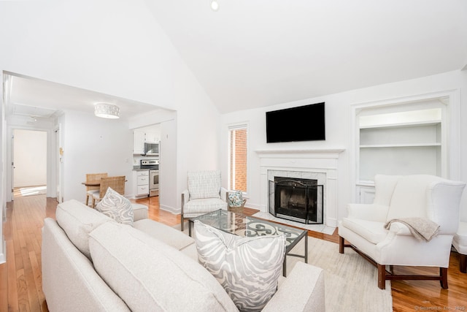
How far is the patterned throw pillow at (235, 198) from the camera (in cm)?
369.7
